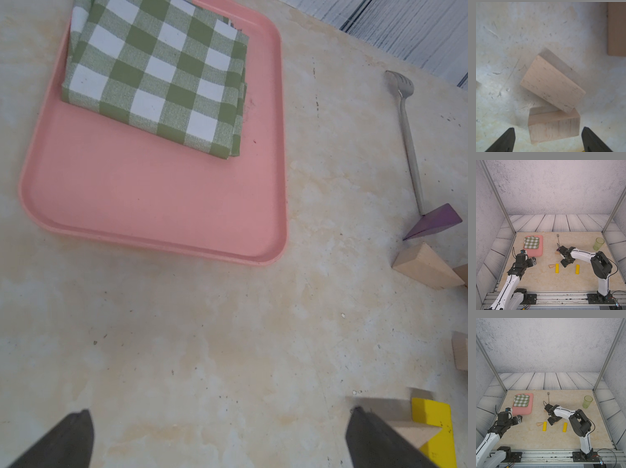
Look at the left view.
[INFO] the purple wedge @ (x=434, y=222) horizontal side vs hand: right
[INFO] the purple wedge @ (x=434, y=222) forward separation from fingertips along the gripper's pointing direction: 23.0 cm
